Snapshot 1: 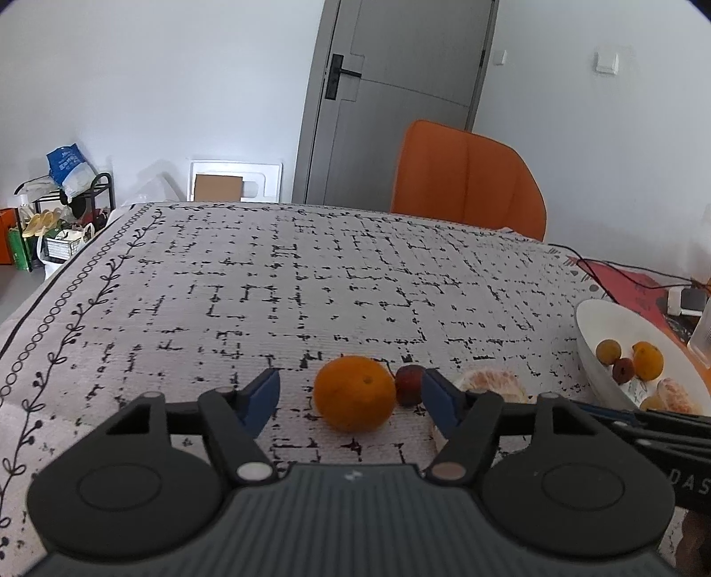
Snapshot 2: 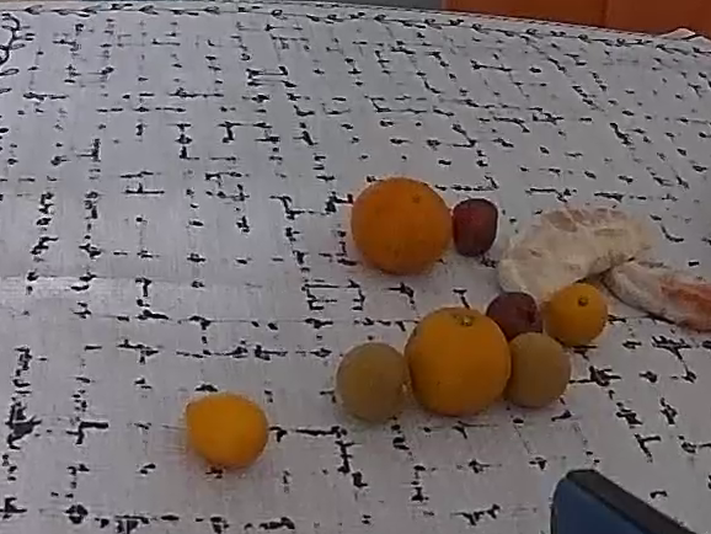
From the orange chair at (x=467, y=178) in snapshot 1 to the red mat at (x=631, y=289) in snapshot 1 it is 47.7 cm.
